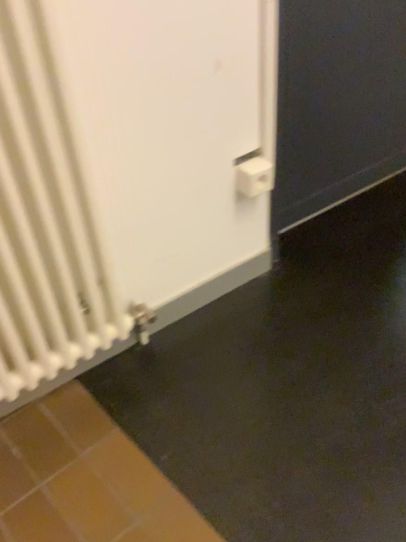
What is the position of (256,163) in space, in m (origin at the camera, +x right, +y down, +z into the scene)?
(0.13, -0.27, 1.45)

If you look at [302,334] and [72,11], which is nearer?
[72,11]

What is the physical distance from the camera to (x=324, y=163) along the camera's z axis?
1.80m

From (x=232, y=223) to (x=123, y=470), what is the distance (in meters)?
0.67

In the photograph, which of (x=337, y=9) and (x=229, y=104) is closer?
(x=229, y=104)

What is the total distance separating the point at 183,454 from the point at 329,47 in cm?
111

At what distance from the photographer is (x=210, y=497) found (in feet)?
3.89

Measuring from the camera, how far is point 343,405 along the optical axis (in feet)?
4.37

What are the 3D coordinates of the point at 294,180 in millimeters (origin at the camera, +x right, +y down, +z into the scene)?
(275, -273, 1756)

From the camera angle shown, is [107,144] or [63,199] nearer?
[63,199]

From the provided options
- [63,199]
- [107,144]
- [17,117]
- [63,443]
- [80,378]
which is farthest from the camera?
[80,378]

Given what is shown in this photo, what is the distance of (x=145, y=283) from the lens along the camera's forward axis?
1.46 meters

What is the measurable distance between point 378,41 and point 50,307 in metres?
1.18

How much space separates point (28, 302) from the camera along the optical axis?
1186 mm

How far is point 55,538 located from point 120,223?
667 millimetres

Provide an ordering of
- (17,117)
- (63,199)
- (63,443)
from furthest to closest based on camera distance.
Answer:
1. (63,443)
2. (63,199)
3. (17,117)

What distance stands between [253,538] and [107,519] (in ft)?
0.97

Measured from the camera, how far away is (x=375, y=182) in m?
1.99

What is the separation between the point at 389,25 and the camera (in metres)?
1.65

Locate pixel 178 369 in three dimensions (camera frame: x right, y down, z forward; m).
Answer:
(-0.06, 0.25, 1.45)

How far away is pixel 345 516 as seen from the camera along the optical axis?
1139 mm

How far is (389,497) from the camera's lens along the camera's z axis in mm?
1161

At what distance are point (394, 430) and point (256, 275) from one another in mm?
582
